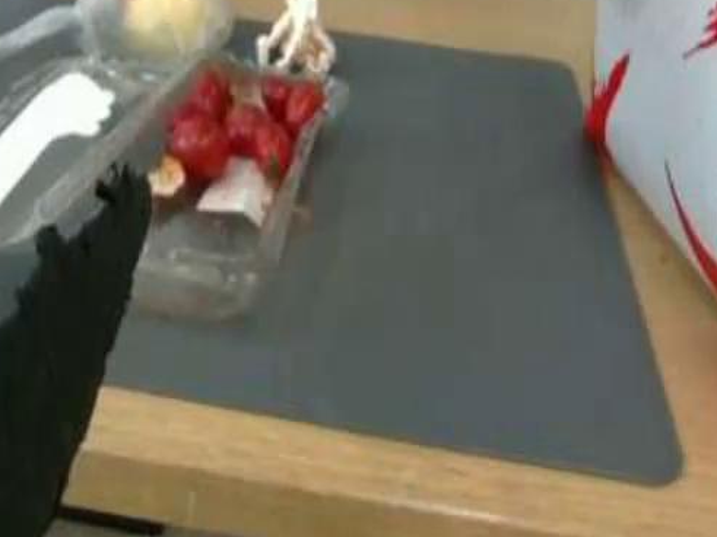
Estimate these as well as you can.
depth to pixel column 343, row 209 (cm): 39
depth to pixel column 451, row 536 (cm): 25
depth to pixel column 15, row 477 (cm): 9
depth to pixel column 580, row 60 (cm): 62
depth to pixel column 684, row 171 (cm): 32
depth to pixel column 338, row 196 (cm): 40
